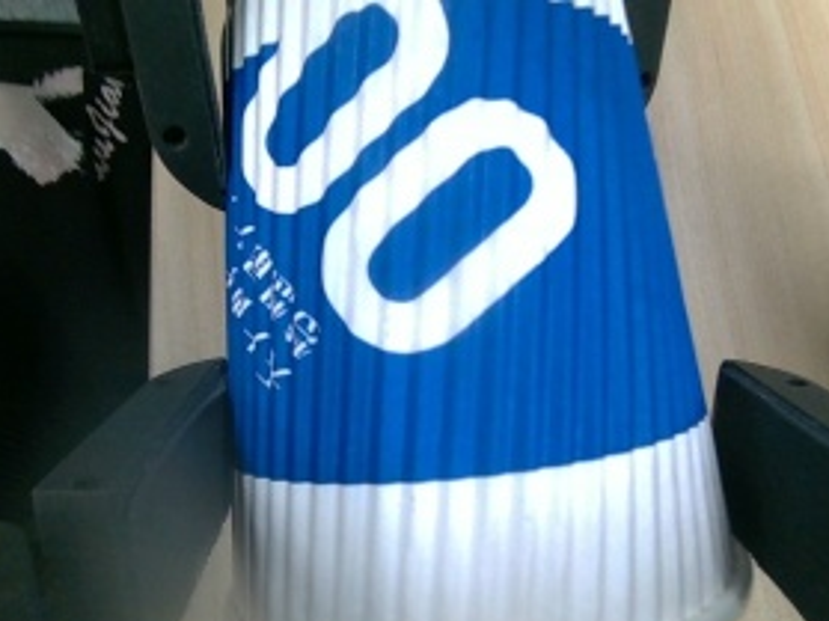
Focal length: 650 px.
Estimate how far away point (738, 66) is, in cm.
19.3
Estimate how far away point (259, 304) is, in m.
0.07
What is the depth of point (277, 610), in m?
0.07
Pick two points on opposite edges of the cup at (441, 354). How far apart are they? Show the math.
Actual size ~ 5.2 cm
Endpoints: (230, 356), (694, 352)
Size in the image = sqrt((694 - 230)**2 + (356 - 352)**2) = 464 px
